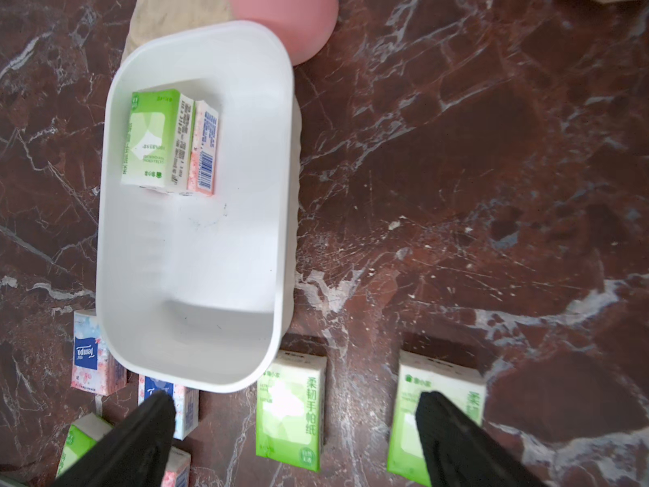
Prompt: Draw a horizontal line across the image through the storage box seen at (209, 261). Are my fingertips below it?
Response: yes

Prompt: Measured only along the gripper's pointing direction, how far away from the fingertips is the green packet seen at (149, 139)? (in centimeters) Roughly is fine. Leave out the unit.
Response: 17

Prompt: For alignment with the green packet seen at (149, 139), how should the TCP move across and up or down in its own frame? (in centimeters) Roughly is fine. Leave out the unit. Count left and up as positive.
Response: (12, 6)

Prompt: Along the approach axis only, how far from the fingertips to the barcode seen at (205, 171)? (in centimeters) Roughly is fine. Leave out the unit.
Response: 19

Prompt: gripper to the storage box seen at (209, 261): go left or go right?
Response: left

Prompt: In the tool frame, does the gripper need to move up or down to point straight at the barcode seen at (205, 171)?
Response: up

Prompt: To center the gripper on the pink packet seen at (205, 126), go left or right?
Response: left

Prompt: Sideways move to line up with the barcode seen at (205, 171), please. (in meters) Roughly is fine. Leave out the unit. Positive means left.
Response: 0.08

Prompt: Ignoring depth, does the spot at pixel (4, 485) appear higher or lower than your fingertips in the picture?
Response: lower

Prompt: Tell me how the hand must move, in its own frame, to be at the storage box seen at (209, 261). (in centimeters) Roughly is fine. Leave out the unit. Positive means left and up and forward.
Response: (9, -4, 17)

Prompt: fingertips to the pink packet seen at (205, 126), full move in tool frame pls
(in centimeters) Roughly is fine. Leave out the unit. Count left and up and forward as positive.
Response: (8, 7, 20)

